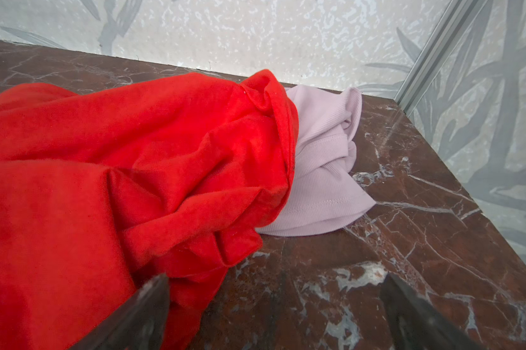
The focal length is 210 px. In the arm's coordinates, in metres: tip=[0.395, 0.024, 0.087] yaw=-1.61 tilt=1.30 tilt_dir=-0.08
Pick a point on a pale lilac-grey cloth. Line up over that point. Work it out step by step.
Pale lilac-grey cloth: at (324, 168)
Spot straight below the gripper: (253, 329)
Offset right in the image ≈ 0.063 m
Offset up in the image ≈ 0.122 m
Image right, in the arm's axes = (cos(yaw), sin(yaw)) = (cos(-1.61), sin(-1.61)) = (-0.039, -0.999)
Image up, in the arm's axes = (-sin(yaw), cos(yaw)) = (0.999, -0.039)
Move = offset right × image right + offset up × image up = 0.063 × (-0.039, -0.999) + 0.122 × (0.999, -0.039) = (0.119, -0.068) m
Target = tip + move = (0.395, 0.024) + (0.119, -0.068) = (0.514, -0.044) m
Distance to move = √(0.119² + (-0.068)²) = 0.137 m
Lined up to begin with (within 0.02 m)? 0.137 ≥ 0.02, so no
